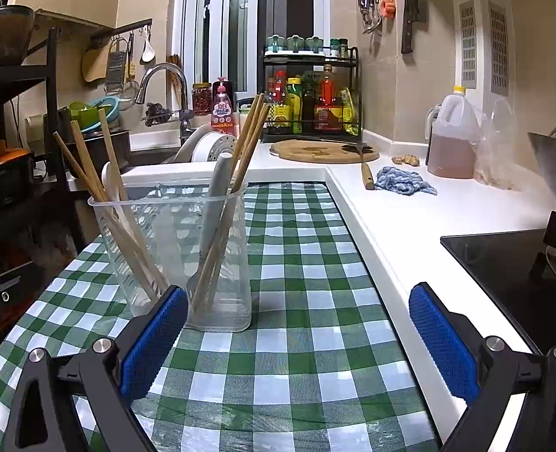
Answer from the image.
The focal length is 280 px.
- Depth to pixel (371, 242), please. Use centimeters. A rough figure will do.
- 33 cm
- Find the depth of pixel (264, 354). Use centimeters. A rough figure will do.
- 25 cm
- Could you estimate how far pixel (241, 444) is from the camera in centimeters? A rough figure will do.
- 16 cm
